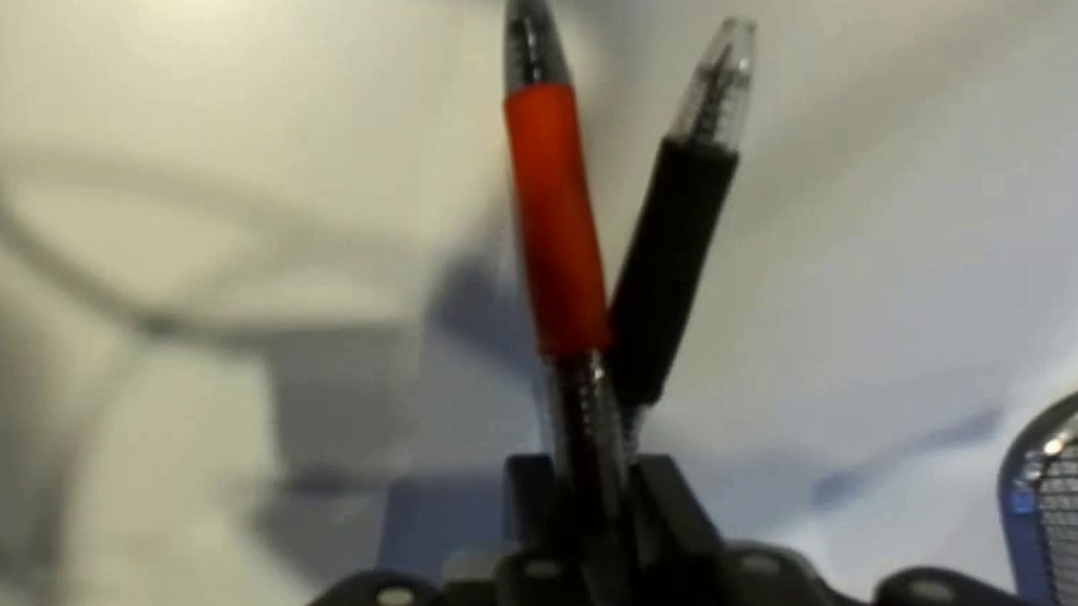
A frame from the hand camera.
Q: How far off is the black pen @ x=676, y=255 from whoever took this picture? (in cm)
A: approximately 14.8 centimeters
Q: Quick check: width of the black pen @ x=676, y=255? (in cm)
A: approximately 1.1 centimeters
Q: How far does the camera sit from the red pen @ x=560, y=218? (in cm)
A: approximately 14.1 centimeters
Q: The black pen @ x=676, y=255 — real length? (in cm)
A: approximately 6.4 centimeters
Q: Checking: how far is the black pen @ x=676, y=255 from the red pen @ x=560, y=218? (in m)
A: approximately 0.019 meters
